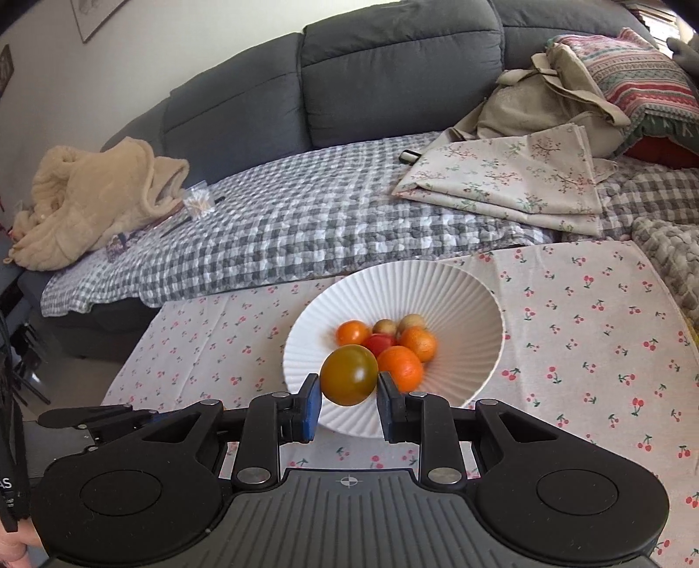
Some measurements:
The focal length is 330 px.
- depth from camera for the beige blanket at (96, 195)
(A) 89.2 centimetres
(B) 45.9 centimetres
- A
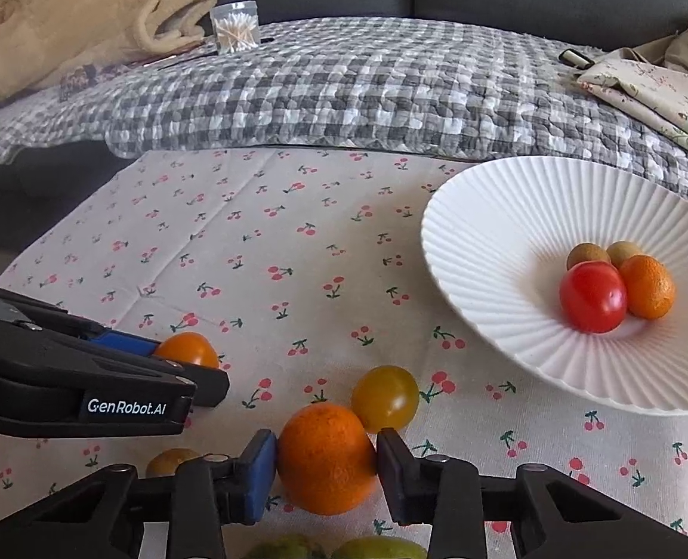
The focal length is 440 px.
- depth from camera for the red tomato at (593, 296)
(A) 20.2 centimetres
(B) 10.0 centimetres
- A
